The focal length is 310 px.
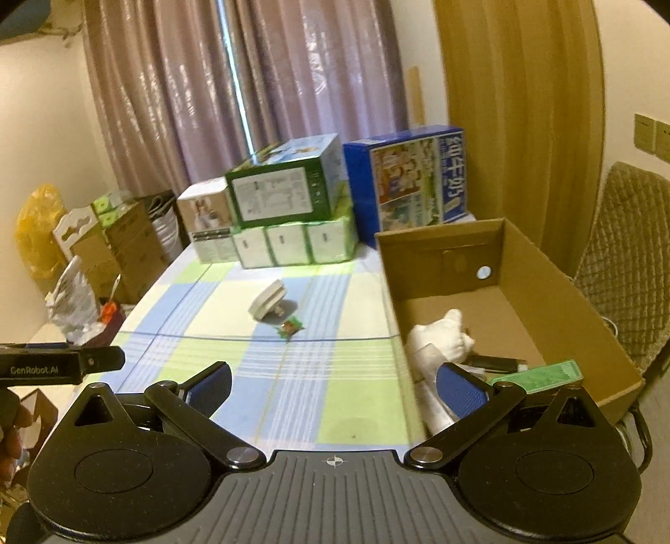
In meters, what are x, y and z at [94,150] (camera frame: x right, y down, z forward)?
(-1.611, -0.941, 1.495)

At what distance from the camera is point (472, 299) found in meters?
0.49

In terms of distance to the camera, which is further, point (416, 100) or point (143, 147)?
point (143, 147)

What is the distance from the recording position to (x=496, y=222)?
42.8 cm

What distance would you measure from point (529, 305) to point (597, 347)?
0.16 meters

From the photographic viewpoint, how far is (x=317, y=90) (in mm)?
1282

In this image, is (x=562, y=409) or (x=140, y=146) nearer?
(x=562, y=409)

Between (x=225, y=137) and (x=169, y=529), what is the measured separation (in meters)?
1.74

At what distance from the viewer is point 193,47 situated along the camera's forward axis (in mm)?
1151

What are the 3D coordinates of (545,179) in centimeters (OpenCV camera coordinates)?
(58.3, -30.4, 68.5)

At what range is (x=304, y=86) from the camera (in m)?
1.29

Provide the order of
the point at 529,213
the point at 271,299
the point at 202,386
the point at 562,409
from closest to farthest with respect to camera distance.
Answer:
the point at 562,409, the point at 202,386, the point at 271,299, the point at 529,213

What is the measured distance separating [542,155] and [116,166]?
2.21 metres

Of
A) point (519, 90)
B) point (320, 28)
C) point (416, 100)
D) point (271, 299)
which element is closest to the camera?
point (271, 299)

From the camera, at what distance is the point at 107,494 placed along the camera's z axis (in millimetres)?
36

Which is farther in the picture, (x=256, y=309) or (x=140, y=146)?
(x=140, y=146)

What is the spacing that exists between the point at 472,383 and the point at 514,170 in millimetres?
810

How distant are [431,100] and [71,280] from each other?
1.48 m

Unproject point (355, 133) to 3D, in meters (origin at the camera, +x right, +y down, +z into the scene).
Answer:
(0.107, -0.785, 1.441)

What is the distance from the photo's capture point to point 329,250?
0.63 m

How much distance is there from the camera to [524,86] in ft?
1.80

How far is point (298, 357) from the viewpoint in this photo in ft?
1.50

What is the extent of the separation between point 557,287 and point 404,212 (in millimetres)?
375
